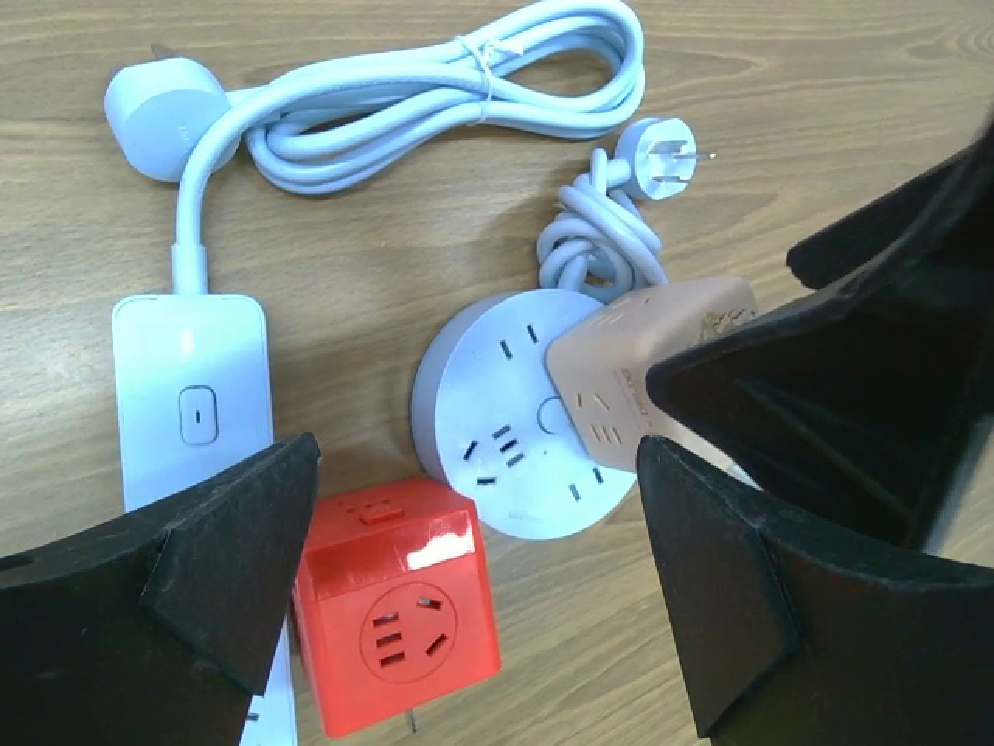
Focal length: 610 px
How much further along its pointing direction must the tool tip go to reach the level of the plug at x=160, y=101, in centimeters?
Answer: Approx. 9.5 centimeters.
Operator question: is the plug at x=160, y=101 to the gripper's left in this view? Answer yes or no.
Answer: yes
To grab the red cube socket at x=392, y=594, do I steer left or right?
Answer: left
